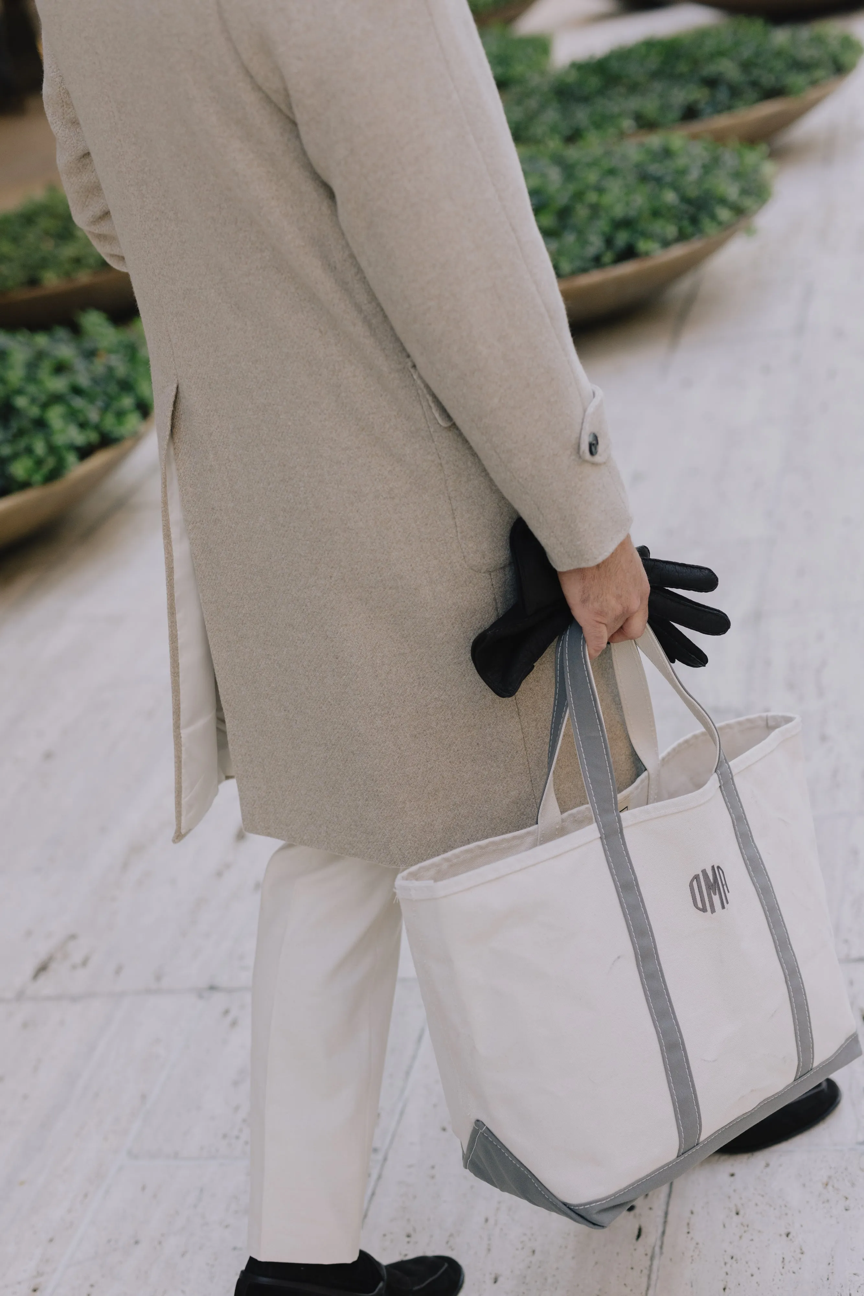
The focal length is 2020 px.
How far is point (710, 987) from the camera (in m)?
1.906
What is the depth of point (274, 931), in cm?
203.0
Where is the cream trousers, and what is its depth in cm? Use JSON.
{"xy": [319, 1049], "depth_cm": 203.4}
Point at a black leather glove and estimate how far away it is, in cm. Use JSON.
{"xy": [555, 613], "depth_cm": 184.4}
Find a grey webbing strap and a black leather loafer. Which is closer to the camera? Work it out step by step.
Grey webbing strap: at (629, 883), depth ≈ 185.6 cm
Black leather loafer: at (788, 1120), depth ≈ 227.8 cm
Comparison: 185.6 < 227.8
Closer: grey webbing strap
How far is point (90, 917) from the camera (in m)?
3.012
